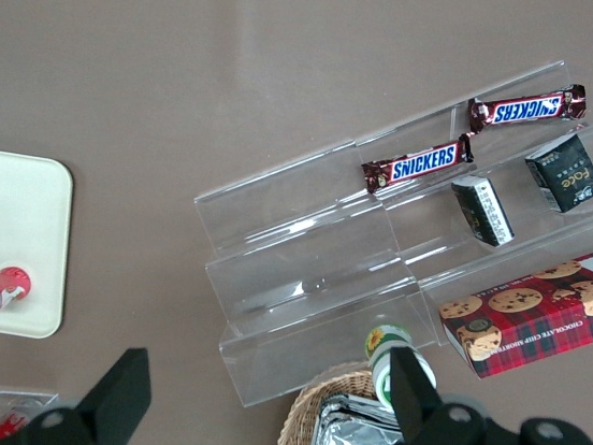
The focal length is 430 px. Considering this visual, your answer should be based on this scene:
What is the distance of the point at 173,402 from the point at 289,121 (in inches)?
17.20

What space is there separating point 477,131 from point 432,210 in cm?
11.7

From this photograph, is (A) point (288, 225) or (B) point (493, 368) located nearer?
(B) point (493, 368)

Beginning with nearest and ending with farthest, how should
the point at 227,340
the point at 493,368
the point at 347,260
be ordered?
the point at 493,368 → the point at 227,340 → the point at 347,260

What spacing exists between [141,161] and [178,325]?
23.6cm

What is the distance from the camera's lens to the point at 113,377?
0.12m

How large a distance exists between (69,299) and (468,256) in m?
0.56

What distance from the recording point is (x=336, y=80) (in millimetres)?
558

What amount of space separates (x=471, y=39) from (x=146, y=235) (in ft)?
1.67

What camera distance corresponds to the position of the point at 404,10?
0.54 m

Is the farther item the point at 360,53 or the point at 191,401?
the point at 191,401

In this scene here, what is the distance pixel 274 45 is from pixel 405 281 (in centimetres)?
34.3

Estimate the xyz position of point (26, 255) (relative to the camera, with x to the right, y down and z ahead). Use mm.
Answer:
(-376, 45, 605)

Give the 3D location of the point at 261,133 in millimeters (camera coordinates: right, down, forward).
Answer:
(-47, -120, 571)

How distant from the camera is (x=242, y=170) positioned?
1.895 feet

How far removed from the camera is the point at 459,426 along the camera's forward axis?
0.319ft

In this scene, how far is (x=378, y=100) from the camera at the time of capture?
1.843ft

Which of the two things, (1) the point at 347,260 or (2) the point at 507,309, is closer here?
(2) the point at 507,309

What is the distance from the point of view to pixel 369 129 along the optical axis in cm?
56.7

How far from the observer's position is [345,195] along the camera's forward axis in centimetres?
57.8

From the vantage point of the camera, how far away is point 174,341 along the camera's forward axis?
0.62m

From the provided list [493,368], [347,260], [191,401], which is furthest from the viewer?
[191,401]

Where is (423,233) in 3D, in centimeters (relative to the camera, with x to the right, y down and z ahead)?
(17.7, 1.6, 59.0)
